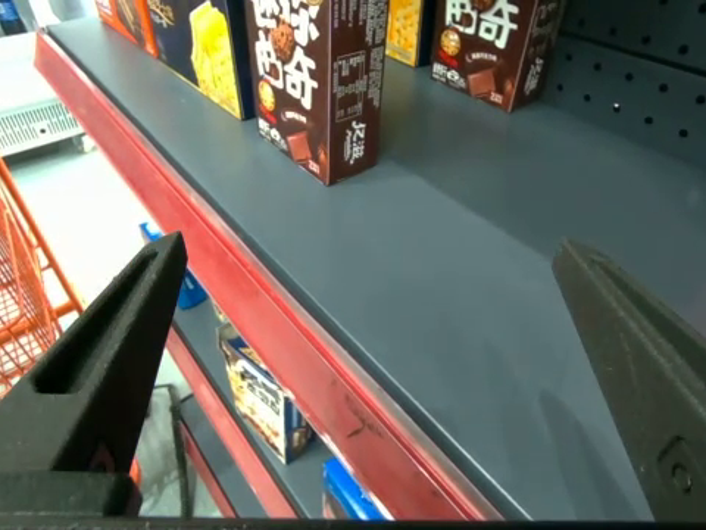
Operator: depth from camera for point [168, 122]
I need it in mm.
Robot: 395
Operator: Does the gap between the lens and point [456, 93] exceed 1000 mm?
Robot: No
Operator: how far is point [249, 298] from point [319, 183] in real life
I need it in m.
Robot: 0.098
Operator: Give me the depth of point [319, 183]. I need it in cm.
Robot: 34.3
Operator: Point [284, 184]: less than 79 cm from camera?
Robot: Yes
